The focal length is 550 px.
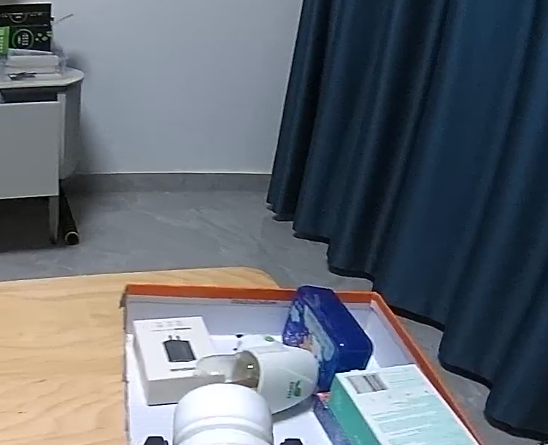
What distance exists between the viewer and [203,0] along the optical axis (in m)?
1.643

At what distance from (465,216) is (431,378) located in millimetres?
902

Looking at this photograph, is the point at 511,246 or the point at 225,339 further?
the point at 511,246

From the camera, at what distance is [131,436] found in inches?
13.54

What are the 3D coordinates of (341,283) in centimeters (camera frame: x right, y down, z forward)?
(18.5, 16.4, 149.3)

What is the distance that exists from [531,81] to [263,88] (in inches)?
40.92

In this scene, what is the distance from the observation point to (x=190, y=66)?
172.8cm

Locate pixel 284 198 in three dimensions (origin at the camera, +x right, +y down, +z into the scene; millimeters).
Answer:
(34, -81, 1799)

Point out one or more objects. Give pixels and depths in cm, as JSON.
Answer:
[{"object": "orange-rimmed white tray", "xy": [400, 349], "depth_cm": 44.9}, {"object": "white charger box", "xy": [173, 359], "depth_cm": 39.0}, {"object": "blue tin", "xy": [326, 333], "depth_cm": 41.0}, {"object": "teal box", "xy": [406, 428], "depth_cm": 32.6}]

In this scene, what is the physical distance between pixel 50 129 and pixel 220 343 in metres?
0.922

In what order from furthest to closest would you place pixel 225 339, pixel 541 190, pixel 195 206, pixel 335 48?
1. pixel 195 206
2. pixel 335 48
3. pixel 541 190
4. pixel 225 339

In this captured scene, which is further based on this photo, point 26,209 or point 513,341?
point 26,209

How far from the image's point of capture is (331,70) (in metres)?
1.542

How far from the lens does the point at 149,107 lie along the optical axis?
5.712 feet

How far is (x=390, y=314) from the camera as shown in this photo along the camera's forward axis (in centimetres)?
47.5

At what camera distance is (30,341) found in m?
0.424

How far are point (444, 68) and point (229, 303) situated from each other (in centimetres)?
93.0

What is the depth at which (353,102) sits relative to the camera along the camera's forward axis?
154.1cm
